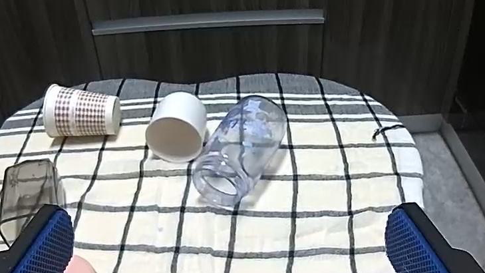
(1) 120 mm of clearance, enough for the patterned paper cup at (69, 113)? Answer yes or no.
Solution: Yes
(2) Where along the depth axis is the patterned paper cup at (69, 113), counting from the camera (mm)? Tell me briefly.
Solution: 502 mm from the camera.
